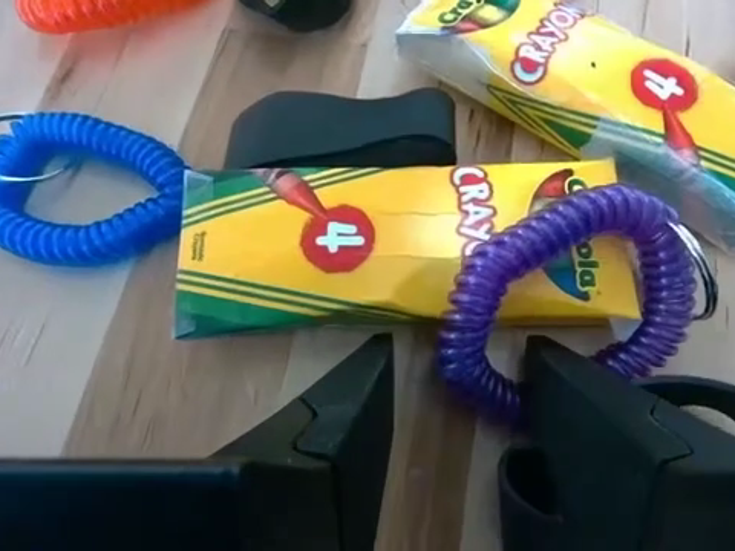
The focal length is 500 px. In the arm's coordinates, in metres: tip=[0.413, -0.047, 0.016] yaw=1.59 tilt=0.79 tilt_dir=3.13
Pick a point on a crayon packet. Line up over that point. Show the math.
Crayon packet: at (380, 244)
Where the gripper would land: (459, 365)
Offset right in the image ≈ -0.017 m
Offset up in the image ≈ 0.020 m
Image right, in the arm's axes = (cos(yaw), sin(yaw)) = (cos(1.59), sin(1.59)) = (-0.019, 1.000)
Image up, in the arm's axes = (-sin(yaw), cos(yaw)) = (-1.000, -0.019)
Move = offset right * image right + offset up * image up = -0.017 * (-0.019, 1.000) + 0.020 * (-1.000, -0.019) = (-0.020, -0.017) m
Goal = tip + move = (0.413, -0.047) + (-0.020, -0.017) = (0.393, -0.064) m
Length of the move = sqrt((-0.020)^2 + (-0.017)^2) = 0.026 m
Already lined up (within 0.02 m)? 0.026 >= 0.02, so no
